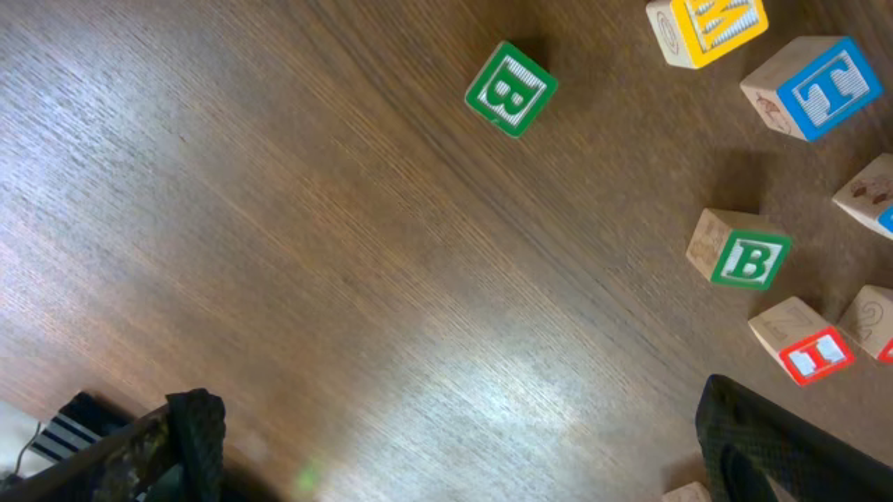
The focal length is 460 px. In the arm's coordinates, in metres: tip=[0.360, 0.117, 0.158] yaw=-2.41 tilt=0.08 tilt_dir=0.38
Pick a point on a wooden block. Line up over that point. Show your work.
Wooden block: pixel (814, 84)
Going straight down, the gripper lands at: (469, 187)
Error right in the image: about 0.141 m
Error up in the image: about 0.059 m
Image right, in the arm's axes = (cos(yaw), sin(yaw)) = (cos(-2.41), sin(-2.41)) = (-0.744, -0.668)
Image up, in the arm's axes = (-sin(yaw), cos(yaw)) = (0.668, -0.744)
Move = error right * image right + error up * image up = 0.141 * (-0.744, -0.668) + 0.059 * (0.668, -0.744) = (-0.065, -0.138) m
Goal = tip + move = (0.360, 0.117) + (-0.065, -0.138) = (0.295, -0.021) m
Distance to move = sqrt((-0.065)^2 + (-0.138)^2) = 0.153 m
Already lined up (within 0.02 m)? 0.153 >= 0.02, so no
